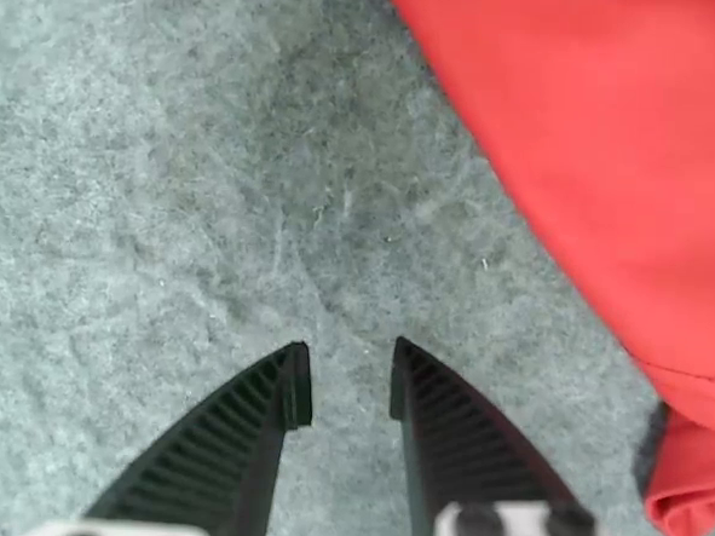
- the spot at pixel x=415, y=280 z-depth: 6.6 in.
- the spot at pixel x=277, y=142 z-depth: 6.1 in.
- the spot at pixel x=55, y=494 z-depth: 7.5 in.
- the spot at pixel x=124, y=443 z-depth: 7.2 in.
